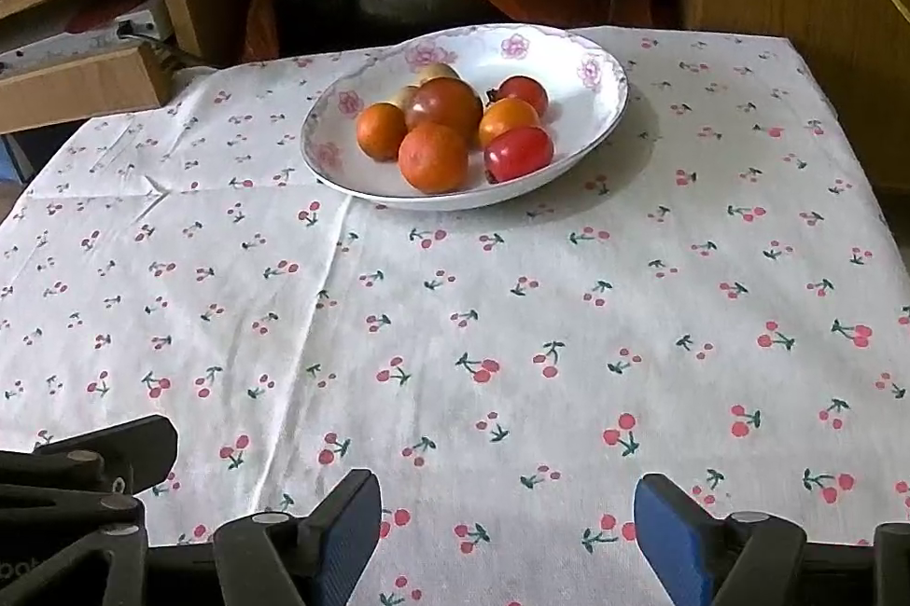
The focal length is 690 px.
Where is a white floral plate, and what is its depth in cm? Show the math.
Pixel: (590, 77)
Opposite edges: (299, 151), (628, 86)
Size in the image = √((628 - 299)² + (151 - 86)²) = 335 px
True size ≈ 18.2 cm
Depth = focal length · true size / size in the image = 690 · 18.2 / 335 = 37.5 cm
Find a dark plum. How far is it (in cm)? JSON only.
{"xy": [445, 103], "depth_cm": 35.5}
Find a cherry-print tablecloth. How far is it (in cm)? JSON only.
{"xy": [506, 315], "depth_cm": 30.2}
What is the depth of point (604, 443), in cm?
25.2
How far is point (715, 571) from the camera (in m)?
0.093
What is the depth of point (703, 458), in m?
0.241
